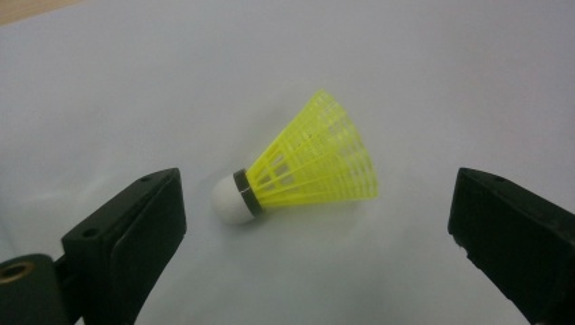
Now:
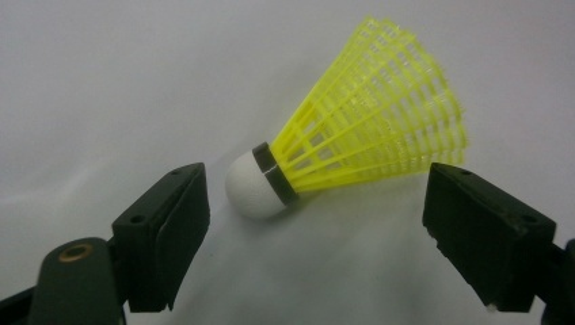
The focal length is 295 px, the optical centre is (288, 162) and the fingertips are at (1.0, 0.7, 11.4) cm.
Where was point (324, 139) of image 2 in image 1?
[285, 172]
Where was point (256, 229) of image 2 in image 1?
[232, 233]
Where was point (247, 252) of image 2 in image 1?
[223, 249]
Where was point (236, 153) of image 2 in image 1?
[221, 175]
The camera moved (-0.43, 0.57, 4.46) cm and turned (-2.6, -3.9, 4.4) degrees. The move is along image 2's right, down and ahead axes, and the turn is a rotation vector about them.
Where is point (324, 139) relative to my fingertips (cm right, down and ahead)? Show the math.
Same point in image 1: (285, 172)
Lens distortion: small
Without the rotation = (285, 172) rotated by (2.6, 3.9, -4.4) degrees = (305, 158)
Shift in x = 305 - 324 = -19 px
Pixels from centre = 305 - 288 = 17 px
Depth = (focal length · move right - pixels from centre · move ahead) / shift = (295 · (-0.43) - 17 · 4.46) / (-19) = (-126.85 - 75.82) / (-19) = -202.67 / (-19) = 10.7 cm
Right of the camera = (x - centre x) · depth / focal length = (324 - 288) · 10.7 / 295 = 1.3 cm
Down from the camera = (y - centre y) · depth / focal length = (139 - 162) · 10.7 / 295 = -0.8 cm
Offset = (right, down, depth) - fingertips = (1.3, -0.8, 10.7) - (1.0, 0.7, 11.4) = (0.3, -1.5, -0.7) cm
Between the fingers? maybe
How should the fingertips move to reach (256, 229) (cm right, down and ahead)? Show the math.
Same point in image 1: (232, 233)
Lens distortion: small
Without the rotation = (232, 233) rotated by (2.6, 3.9, -4.4) degrees = (258, 222)
Shift in y = 222 - 229 = -7 px, too small to triangulate
Estimated depth ≈ 12.4 cm
Right of the camera = (x - centre x) · depth / focal length = (256 - 288) · 12.4 / 295 = -1.3 cm
Down from the camera = (y - centre y) · depth / focal length = (229 - 162) · 12.4 / 295 = 2.8 cm
Offset = (right, down, depth) - fingertips = (-1.3, 2.8, 12.4) - (1.0, 0.7, 11.4) = (-2.3, 2.1, 1.0) cm
Between the fingers? no
